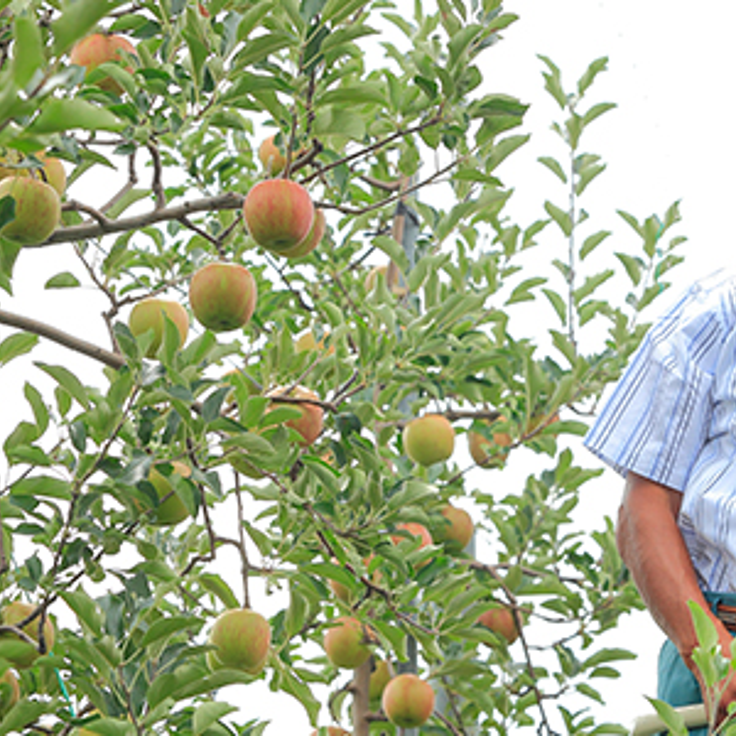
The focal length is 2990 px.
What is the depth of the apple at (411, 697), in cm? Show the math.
Edge pixels: (408, 673), (408, 728)
Real size ≈ 7.4 cm
Apparent size = 728 − 673 = 55 px
Depth = focal length × real size ÷ apparent size = 2990 × 7.4 ÷ 55 = 402.3 cm
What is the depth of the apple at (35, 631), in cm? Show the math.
Edge pixels: (12, 601), (31, 664)
Real size ≈ 7.4 cm
Apparent size = √((31 − 12)² + (664 − 601)²) = 66 px
Depth = focal length × real size ÷ apparent size = 2990 × 7.4 ÷ 66 = 335.2 cm
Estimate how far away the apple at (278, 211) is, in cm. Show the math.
Edge pixels: (278, 178), (278, 253)
Real size ≈ 8.4 cm
Apparent size = 253 − 178 = 75 px
Depth = focal length × real size ÷ apparent size = 2990 × 8.4 ÷ 75 = 334.9 cm
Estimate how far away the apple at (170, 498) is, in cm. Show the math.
Edge pixels: (174, 461), (174, 525)
Real size ≈ 7.2 cm
Apparent size = 525 − 461 = 64 px
Depth = focal length × real size ÷ apparent size = 2990 × 7.2 ÷ 64 = 336.4 cm
